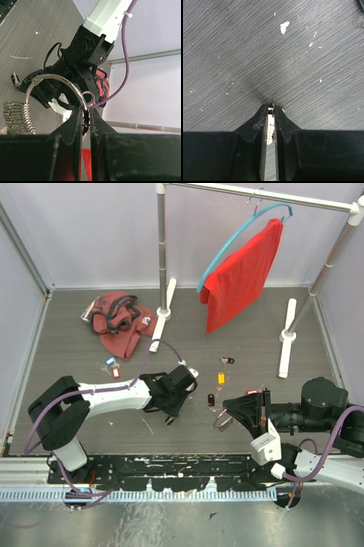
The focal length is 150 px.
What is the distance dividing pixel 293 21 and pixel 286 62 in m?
0.035

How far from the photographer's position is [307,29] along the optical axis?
0.127 meters

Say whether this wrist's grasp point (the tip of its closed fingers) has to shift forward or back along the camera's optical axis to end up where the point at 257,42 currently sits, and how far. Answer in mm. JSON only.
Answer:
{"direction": "back", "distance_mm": 21}

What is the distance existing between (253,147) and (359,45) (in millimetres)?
133

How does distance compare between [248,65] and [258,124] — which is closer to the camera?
[258,124]

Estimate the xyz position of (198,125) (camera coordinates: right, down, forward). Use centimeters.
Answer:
(-8.3, 3.9, 16.3)

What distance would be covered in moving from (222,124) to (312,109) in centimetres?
10.2

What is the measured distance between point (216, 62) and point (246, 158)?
0.104 meters

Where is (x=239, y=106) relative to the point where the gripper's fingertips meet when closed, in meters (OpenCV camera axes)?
(-0.033, -0.001, 0.006)

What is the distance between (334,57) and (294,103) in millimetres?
60

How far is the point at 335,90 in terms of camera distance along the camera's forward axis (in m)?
0.154

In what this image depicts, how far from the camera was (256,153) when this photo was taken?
0.232 feet

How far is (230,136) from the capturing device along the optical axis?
38 millimetres

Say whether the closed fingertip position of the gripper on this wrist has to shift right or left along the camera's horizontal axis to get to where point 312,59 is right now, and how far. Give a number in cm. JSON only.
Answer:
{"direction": "right", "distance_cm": 4.0}

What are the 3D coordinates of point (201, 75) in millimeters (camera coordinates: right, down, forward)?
(-68, -14, 138)

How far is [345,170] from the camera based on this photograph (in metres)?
0.029

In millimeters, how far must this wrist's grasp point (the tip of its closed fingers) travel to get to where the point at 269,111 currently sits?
7

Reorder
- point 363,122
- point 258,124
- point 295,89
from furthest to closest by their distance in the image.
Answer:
point 363,122, point 295,89, point 258,124

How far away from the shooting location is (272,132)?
0.553 feet

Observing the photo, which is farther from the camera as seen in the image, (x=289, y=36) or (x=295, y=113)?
(x=295, y=113)

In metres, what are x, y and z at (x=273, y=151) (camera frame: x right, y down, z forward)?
(0.000, 0.077, 0.187)

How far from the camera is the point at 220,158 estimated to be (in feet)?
0.106

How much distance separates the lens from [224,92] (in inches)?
5.80

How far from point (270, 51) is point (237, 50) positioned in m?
0.029

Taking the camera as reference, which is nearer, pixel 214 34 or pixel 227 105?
pixel 214 34

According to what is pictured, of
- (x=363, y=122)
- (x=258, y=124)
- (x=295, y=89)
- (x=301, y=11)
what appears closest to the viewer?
(x=258, y=124)

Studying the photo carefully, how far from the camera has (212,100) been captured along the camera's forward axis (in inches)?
5.91
